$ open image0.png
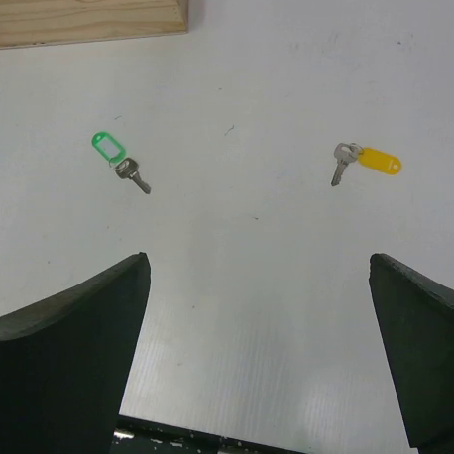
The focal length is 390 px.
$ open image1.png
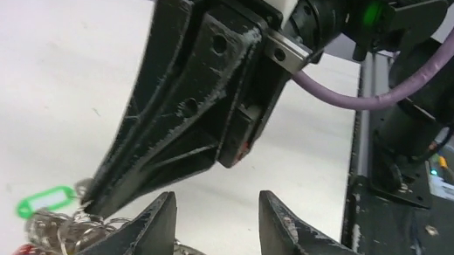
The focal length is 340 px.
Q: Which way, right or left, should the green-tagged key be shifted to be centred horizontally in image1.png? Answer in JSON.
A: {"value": "right"}
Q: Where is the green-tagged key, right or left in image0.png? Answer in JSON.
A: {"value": "left"}
